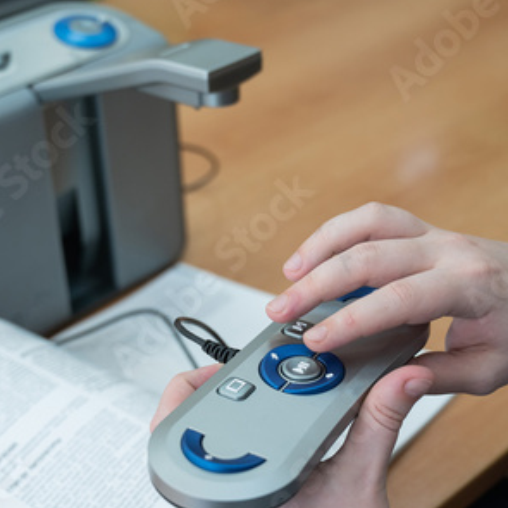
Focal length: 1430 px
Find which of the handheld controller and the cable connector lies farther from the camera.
cable connector
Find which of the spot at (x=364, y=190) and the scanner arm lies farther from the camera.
spot at (x=364, y=190)
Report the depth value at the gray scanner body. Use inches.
37.0
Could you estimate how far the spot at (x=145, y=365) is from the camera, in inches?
36.9
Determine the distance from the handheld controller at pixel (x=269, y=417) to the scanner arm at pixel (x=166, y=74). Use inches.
11.0
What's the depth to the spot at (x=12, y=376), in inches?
34.8
